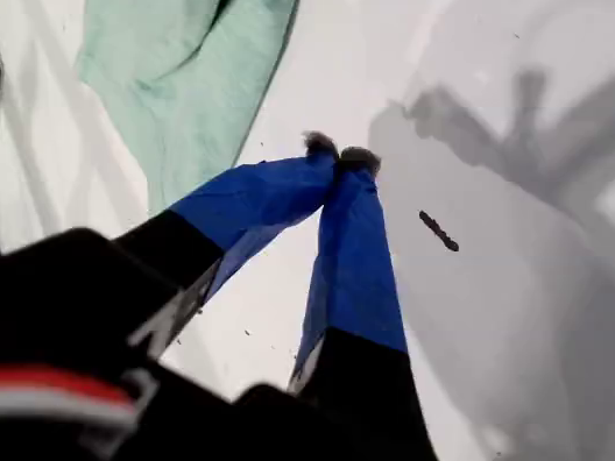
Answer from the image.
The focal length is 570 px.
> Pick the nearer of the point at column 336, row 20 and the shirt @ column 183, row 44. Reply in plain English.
Of the two, the point at column 336, row 20 and the shirt @ column 183, row 44, the one nearest the camera is the point at column 336, row 20.
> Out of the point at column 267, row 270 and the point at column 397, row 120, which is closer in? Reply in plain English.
Comparing how far the point at column 267, row 270 and the point at column 397, row 120 are from the camera, the nearer is the point at column 397, row 120.
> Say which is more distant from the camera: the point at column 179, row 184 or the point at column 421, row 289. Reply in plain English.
In terms of distance to the camera, between the point at column 179, row 184 and the point at column 421, row 289 the larger belongs to the point at column 179, row 184.
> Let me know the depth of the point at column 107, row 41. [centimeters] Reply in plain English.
The point at column 107, row 41 is at a depth of 38 cm.
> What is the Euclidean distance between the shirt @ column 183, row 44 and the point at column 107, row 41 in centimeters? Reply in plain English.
From the shirt @ column 183, row 44 to the point at column 107, row 41 it is 12 cm.
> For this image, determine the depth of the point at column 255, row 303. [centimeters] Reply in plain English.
From where the picture was taken, the point at column 255, row 303 is about 29 cm away.
